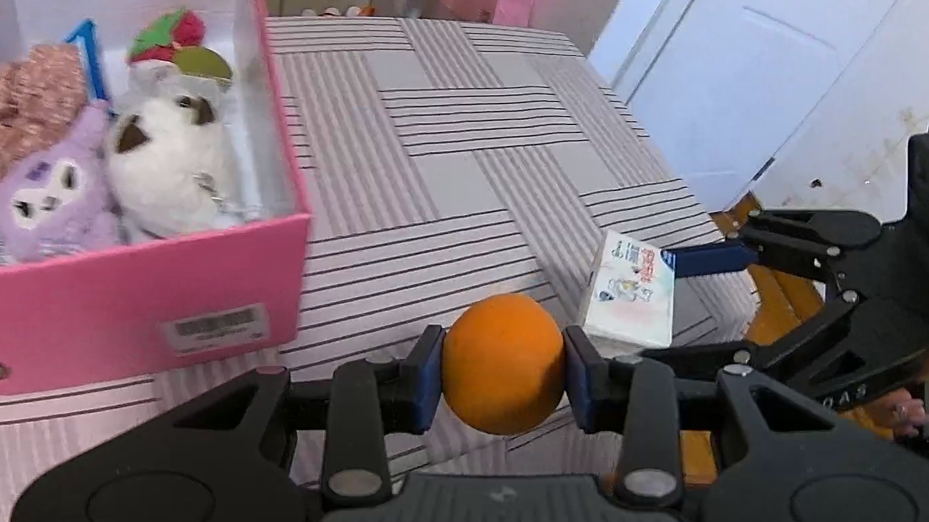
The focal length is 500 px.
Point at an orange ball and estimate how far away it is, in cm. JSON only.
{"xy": [501, 362], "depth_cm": 13.1}
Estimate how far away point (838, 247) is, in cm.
22.1
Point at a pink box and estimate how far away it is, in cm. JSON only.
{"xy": [94, 316], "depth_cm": 14.4}
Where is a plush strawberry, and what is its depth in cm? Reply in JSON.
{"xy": [173, 31], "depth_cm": 29.1}
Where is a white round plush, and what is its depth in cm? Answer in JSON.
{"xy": [157, 189], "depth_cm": 19.8}
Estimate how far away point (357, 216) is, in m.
0.314
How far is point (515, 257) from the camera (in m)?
0.341
